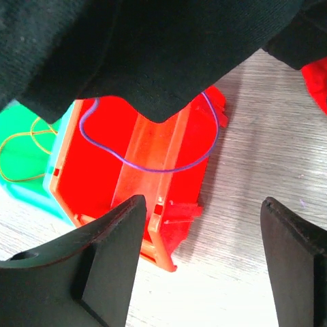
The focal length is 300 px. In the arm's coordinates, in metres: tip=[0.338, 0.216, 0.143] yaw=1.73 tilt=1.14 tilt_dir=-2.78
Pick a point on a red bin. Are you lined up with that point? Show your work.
Red bin: at (92, 183)
Spot straight below the gripper: (201, 203)
Gap right in the image: about -0.161 m
Gap up in the image: about 0.034 m
Image right, in the arm's axes = (cos(yaw), sin(yaw)) = (cos(1.73), sin(1.73)) = (-0.159, 0.987)
Image up, in the arm's axes = (-sin(yaw), cos(yaw)) = (-0.987, -0.159)
Move = gap right * image right + gap up * image up = -0.161 * (-0.159, 0.987) + 0.034 * (-0.987, -0.159) = (-0.008, -0.164) m
Goal = tip + move = (0.338, 0.216) + (-0.008, -0.164) = (0.330, 0.052) m
Length of the move = sqrt((-0.008)^2 + (-0.164)^2) = 0.164 m
Lined up (within 0.02 m)? 0.164 >= 0.02, so no
